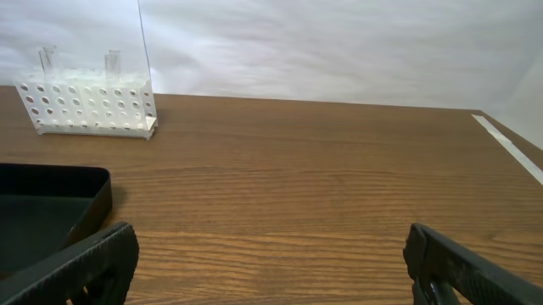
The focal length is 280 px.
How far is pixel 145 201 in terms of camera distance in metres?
0.342

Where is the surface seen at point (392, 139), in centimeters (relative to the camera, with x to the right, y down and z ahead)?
(22.8, -3.0, 51.7)

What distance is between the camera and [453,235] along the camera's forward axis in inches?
13.10

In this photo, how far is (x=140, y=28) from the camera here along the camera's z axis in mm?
532

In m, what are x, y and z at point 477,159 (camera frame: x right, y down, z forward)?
(0.361, 0.008, 0.480)

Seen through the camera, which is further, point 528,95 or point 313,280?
point 528,95

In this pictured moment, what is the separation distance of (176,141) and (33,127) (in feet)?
0.799

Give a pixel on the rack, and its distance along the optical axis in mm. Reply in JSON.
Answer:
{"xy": [87, 103], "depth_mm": 424}

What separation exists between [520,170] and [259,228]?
46.0cm

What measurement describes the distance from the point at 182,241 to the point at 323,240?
15.5 cm

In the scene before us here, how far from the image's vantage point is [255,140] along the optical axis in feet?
1.570

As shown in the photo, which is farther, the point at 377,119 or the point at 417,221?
the point at 377,119

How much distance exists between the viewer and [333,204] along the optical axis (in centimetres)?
36.2

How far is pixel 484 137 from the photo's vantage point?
552 mm

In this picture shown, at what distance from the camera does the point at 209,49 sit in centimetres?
56.0

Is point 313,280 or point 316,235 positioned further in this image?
point 316,235

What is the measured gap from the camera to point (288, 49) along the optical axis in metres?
0.565

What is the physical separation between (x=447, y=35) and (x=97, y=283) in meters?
0.688
